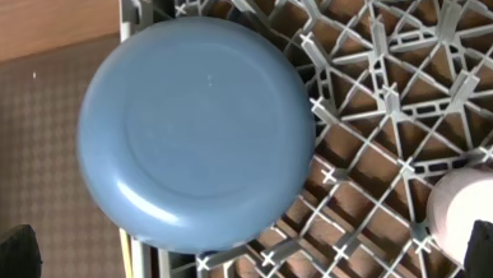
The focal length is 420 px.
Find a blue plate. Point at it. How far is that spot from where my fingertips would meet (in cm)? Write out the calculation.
Where the fingertips would meet: pixel (255, 259), depth ≈ 9.5 cm
Blue plate: pixel (196, 120), depth ≈ 30.8 cm
Ahead = object depth - fingertip depth = 30.8 - 9.5 = 21.3 cm
Right of the fingertips ≈ -4.4 cm
Down from the fingertips ≈ -2.5 cm
Total distance = √(ahead² + right² + down²) = √(21.3² + (-4.4)² + (-2.5)²) = 21.9 cm
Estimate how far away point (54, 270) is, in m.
0.466
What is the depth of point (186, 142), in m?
0.304
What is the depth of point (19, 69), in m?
0.539
